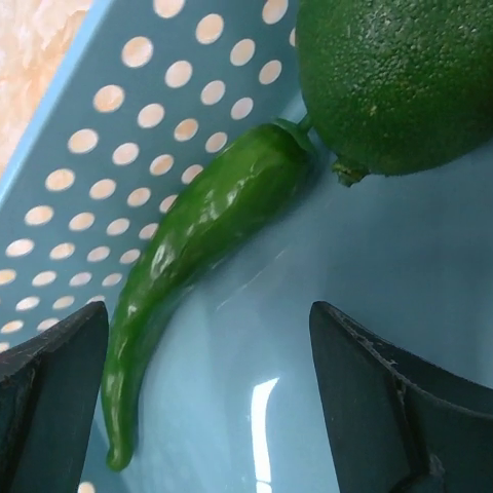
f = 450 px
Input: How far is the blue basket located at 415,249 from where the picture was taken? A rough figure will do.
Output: Looks like 137 mm.
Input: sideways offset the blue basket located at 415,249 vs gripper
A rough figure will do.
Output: From here, 64 mm right.
